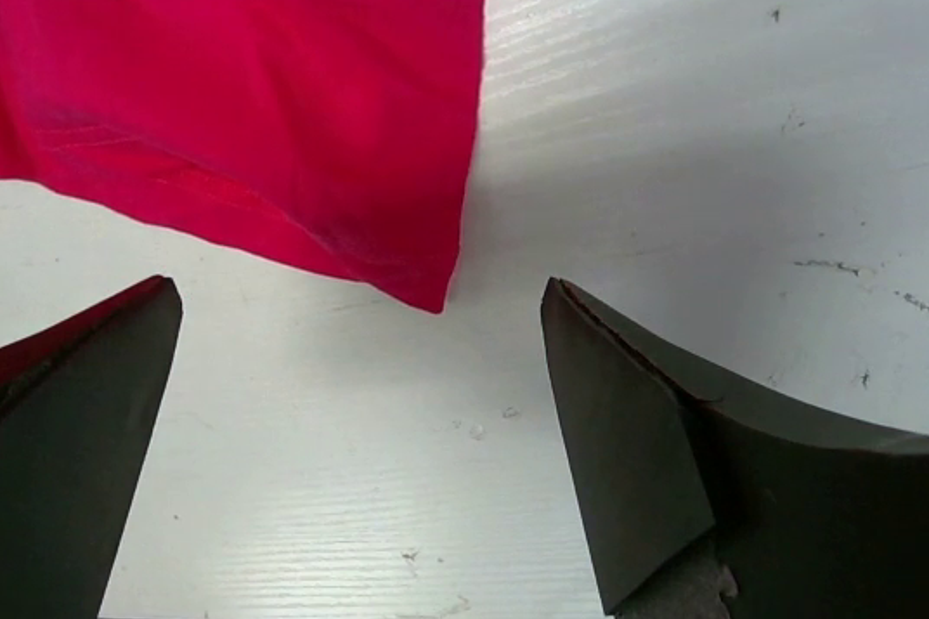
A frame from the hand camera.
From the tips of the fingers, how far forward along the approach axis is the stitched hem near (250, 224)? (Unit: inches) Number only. 2.2
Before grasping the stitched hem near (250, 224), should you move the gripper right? no
